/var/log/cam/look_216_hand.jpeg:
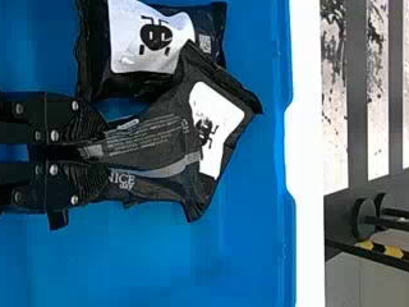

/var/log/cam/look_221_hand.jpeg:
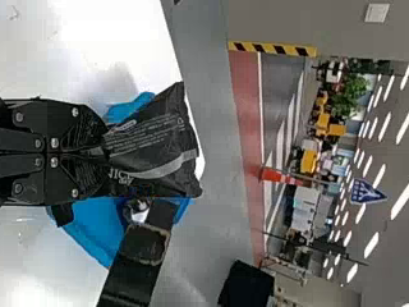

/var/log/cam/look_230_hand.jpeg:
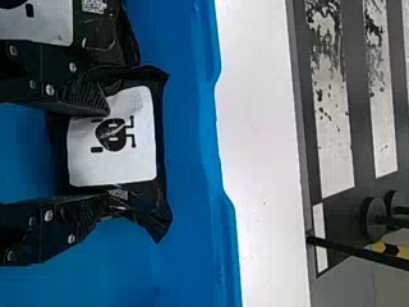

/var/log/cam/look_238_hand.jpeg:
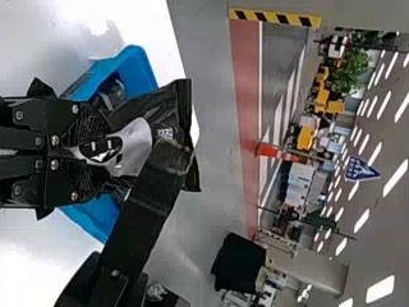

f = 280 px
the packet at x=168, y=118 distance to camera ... 26.6 centimeters
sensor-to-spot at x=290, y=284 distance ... 679.5 centimeters
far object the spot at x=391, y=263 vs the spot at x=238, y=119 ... the spot at x=391, y=263
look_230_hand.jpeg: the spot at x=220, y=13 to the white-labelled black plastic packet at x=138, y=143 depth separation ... 8.8 centimeters
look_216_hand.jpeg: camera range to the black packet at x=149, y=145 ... 18.8 centimeters
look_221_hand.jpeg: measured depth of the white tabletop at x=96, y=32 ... 40.6 centimeters
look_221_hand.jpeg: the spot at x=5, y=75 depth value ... 30.9 centimeters
